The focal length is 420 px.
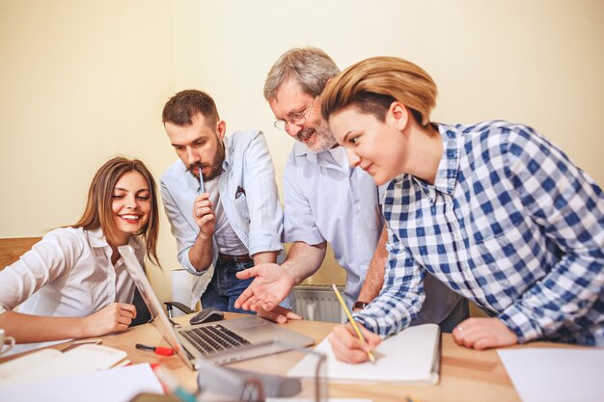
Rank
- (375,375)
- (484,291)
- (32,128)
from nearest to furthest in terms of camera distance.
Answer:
(375,375)
(484,291)
(32,128)

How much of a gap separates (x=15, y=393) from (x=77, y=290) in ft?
2.63

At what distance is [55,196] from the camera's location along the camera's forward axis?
6.62 feet

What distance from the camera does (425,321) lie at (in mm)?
1371

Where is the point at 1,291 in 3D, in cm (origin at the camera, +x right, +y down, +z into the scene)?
(-83, 25, 115)

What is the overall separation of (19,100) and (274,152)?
124 centimetres

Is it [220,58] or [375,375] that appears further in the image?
[220,58]

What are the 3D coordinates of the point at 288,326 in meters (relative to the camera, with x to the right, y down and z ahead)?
(-0.04, 0.34, 1.14)

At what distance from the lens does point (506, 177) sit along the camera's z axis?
2.89ft

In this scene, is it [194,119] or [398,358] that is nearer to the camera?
[398,358]

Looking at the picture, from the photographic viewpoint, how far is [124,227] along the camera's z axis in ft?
5.22

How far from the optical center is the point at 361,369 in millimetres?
762

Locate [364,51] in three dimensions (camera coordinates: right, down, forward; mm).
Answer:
(304, -730, 2045)

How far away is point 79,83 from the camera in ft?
7.07

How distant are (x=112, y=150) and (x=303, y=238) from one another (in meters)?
1.35

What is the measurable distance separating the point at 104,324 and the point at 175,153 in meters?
1.75

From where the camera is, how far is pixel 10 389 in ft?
2.49

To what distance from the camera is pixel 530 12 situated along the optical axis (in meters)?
1.66

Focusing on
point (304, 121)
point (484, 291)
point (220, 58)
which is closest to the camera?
point (484, 291)

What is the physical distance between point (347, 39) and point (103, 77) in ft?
4.37

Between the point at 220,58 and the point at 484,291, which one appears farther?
the point at 220,58

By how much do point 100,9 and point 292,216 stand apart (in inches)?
66.9

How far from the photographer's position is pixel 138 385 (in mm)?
760
